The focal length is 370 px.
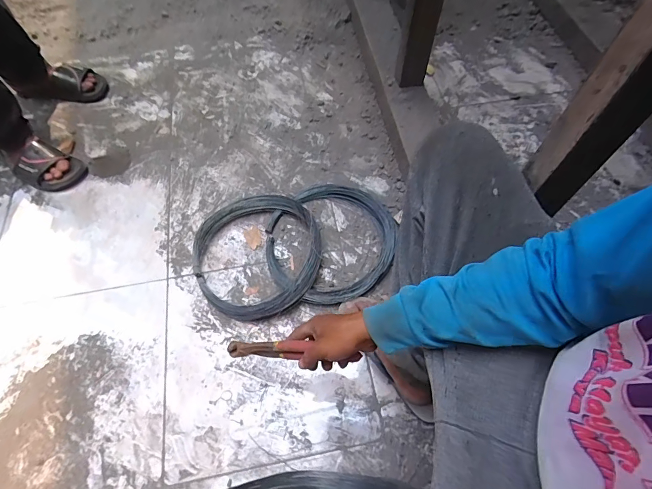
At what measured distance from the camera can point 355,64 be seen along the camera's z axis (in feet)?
3.65

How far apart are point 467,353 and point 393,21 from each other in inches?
39.71

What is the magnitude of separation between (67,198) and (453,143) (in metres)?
0.92

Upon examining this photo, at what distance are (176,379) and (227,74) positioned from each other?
0.85 metres

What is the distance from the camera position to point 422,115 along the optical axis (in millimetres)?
958

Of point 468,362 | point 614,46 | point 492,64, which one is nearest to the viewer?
point 614,46

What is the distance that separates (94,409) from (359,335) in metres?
0.57

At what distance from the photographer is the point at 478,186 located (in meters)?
0.44

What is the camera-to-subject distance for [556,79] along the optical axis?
1.11m

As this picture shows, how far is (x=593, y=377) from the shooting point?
12.62 inches

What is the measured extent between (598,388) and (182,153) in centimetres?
96.6

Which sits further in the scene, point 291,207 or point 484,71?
point 484,71

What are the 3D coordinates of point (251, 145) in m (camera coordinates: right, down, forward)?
(-0.198, -0.265, 0.982)

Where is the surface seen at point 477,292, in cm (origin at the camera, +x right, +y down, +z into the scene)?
(17.0, 5.3, 41.4)

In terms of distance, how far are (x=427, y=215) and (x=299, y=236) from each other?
0.44m

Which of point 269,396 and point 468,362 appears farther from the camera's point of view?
point 269,396

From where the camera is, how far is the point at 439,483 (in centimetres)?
37.2

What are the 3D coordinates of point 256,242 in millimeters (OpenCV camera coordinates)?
(-160, -6, 849)

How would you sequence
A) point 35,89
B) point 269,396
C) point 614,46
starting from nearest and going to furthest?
point 614,46 → point 269,396 → point 35,89

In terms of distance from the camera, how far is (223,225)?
2.840 feet

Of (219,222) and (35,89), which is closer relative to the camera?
(219,222)

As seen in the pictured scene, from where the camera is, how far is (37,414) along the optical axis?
27.06 inches

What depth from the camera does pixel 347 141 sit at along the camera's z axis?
0.99 metres
